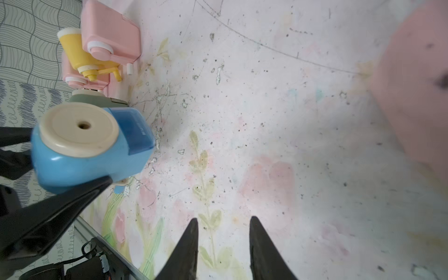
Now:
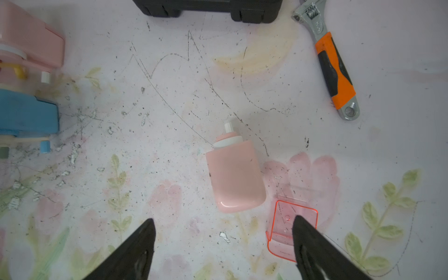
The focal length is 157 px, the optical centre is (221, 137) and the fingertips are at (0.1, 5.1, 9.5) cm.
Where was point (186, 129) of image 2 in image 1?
[286, 63]
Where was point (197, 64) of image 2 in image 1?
out of view
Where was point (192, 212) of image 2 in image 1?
[324, 212]
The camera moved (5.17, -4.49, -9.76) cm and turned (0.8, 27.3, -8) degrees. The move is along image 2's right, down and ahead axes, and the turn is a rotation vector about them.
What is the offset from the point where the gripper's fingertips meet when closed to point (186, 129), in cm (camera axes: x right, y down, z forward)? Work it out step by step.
In image 1: (286, 63)
Lens distortion: small
With the camera's turn undone = (286, 63) rotated by (-0.8, -27.3, 8) degrees = (216, 76)
Disparity in y = 76 - 129 = -53 px
Pixels from centre = 76 - 137 = -61 px
Depth = (focal length × move down - pixels from centre × move ahead) / disparity = (157 × (-4.49) - (-61) × (-9.76)) / (-53) = (-704.93 - 595.36) / (-53) = -1300.29 / (-53) = 24.5 cm
Right of the camera ≈ -5.5 cm
Down from the camera ≈ -1.1 cm
Offset = (right, down, depth) - fingertips = (-5.5, -1.1, 24.5) - (0.1, 5.1, 9.5) = (-5.6, -6.2, 15.0) cm
Would closing now pinch that exact spot? no
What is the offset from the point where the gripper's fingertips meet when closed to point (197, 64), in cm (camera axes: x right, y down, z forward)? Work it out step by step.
In image 1: out of view, so can't triangulate
Estimated depth ≈ 26.2 cm
Right of the camera ≈ -4.1 cm
Down from the camera ≈ -11.3 cm
Offset = (right, down, depth) - fingertips = (-4.1, -11.3, 26.2) - (0.1, 5.1, 9.5) = (-4.2, -16.4, 16.7) cm
Would closing now pinch that exact spot? no
